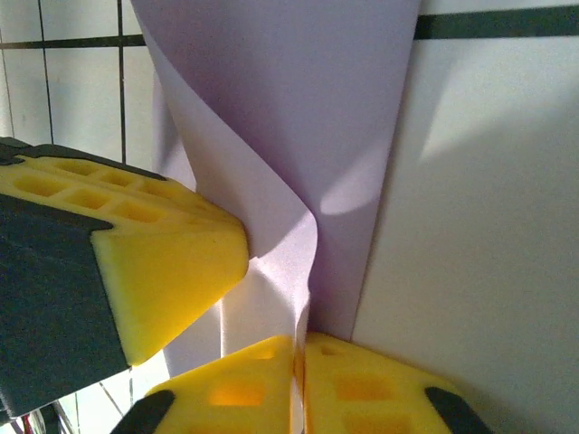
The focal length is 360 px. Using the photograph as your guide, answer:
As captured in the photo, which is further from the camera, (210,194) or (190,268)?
(210,194)

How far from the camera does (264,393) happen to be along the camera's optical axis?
0.065 m

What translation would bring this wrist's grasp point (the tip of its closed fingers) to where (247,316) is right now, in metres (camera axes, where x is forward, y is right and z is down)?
(0.016, -0.015, -0.005)

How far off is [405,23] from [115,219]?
0.072m

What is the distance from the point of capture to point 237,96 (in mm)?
97

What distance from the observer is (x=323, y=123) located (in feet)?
0.265

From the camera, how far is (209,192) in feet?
0.357

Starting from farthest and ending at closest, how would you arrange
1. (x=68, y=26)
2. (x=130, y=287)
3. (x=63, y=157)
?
1. (x=68, y=26)
2. (x=63, y=157)
3. (x=130, y=287)

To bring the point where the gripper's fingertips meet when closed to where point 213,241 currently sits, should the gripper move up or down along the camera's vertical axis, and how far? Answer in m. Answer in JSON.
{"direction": "up", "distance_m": 0.029}

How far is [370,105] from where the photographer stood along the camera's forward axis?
0.237ft

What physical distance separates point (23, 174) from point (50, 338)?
41mm

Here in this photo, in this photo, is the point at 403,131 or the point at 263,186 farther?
the point at 263,186

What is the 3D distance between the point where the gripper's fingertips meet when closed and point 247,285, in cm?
2.5

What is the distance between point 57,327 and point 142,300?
19 millimetres

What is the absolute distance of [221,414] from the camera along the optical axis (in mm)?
58

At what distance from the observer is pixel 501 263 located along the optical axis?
61mm

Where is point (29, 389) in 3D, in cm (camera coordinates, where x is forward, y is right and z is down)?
(8.3, -6.1, 3.9)

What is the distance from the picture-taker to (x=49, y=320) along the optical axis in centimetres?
7.7

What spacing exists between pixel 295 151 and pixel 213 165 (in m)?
0.027

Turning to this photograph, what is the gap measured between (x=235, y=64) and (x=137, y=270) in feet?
0.193

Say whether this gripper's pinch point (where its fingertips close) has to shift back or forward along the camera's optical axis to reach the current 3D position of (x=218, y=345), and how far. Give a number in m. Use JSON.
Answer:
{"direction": "forward", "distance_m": 0.033}

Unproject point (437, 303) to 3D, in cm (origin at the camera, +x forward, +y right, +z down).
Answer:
(6.9, 2.9, 1.6)

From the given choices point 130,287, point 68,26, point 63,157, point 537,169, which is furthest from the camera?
point 68,26

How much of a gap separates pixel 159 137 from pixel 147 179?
0.088ft

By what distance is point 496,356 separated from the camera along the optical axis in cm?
6.4

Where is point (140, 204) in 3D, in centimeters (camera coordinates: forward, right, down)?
(9.2, -3.8, -0.4)

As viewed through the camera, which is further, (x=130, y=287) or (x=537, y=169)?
(x=130, y=287)
